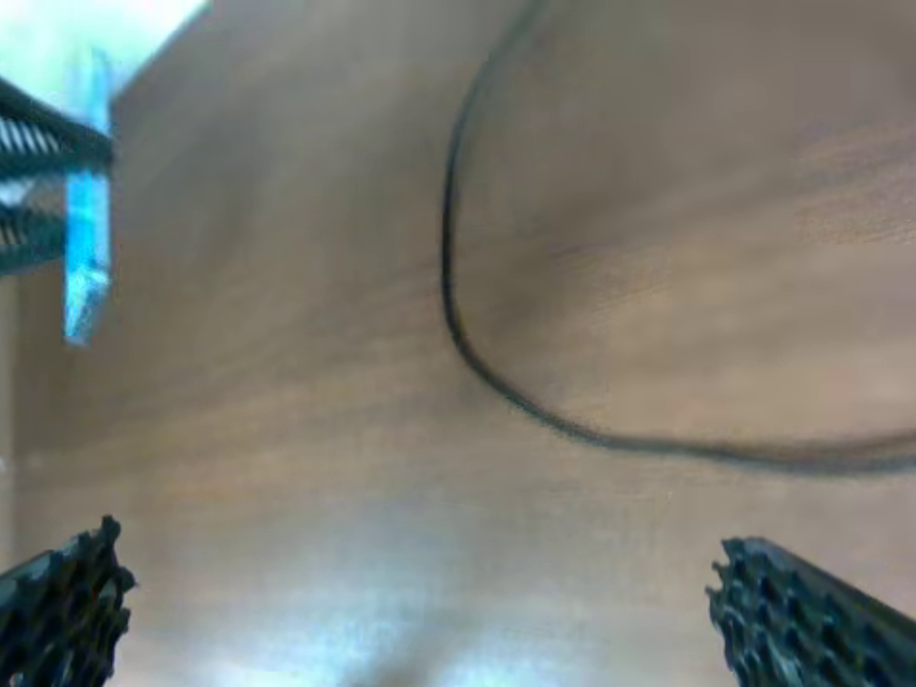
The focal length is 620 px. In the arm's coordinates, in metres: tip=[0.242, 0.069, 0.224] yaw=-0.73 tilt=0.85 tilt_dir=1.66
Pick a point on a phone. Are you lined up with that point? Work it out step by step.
Phone: at (84, 182)
Spot straight below the gripper: (761, 466)
Offset right in the image ≈ -0.236 m
Offset up in the image ≈ 0.129 m
Image right, in the arm's axes = (cos(yaw), sin(yaw)) = (cos(-0.73), sin(-0.73)) = (0.745, -0.667)
Image up, in the arm's axes = (-sin(yaw), cos(yaw)) = (0.667, 0.745)
Move = offset right * image right + offset up * image up = -0.236 * (0.745, -0.667) + 0.129 * (0.667, 0.745) = (-0.090, 0.254) m
Goal = tip + move = (0.242, 0.069) + (-0.090, 0.254) = (0.152, 0.323) m
Distance to move = sqrt((-0.090)^2 + 0.254^2) = 0.269 m
Lined up (within 0.02 m)? 0.269 >= 0.02, so no
